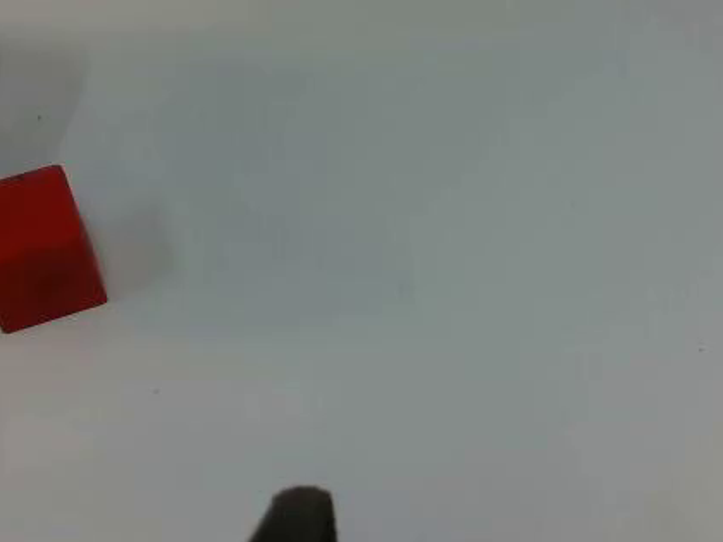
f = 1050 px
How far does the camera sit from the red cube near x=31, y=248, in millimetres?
The camera is 458mm from the red cube near x=31, y=248.
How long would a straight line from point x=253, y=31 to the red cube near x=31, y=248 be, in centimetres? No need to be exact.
I get 23cm.
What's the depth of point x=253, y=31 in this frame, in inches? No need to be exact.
Maybe 25in.
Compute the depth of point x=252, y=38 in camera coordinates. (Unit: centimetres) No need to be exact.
Looks like 62cm.
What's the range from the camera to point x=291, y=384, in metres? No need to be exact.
It's 0.46m away.
